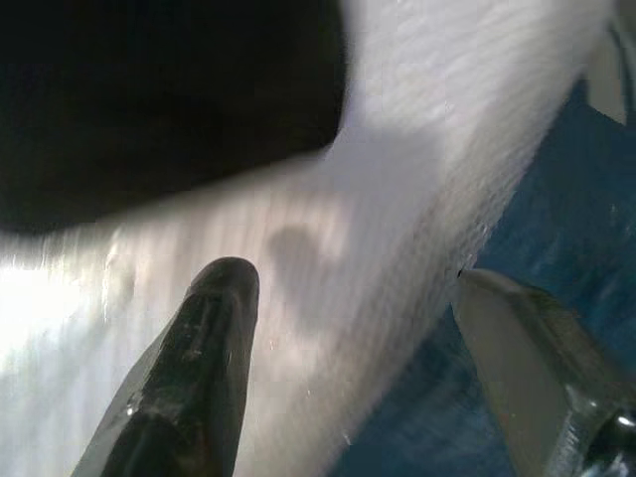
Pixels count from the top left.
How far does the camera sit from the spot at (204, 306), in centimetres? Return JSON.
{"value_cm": 7.2}
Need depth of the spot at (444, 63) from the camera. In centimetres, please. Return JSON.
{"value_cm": 18.5}
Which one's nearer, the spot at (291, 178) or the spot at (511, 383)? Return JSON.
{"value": "spot at (511, 383)"}
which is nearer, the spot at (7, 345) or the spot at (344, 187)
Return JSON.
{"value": "spot at (7, 345)"}
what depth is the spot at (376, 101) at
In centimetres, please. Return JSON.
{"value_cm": 17.1}
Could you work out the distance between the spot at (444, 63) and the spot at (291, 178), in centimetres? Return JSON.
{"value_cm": 9.2}
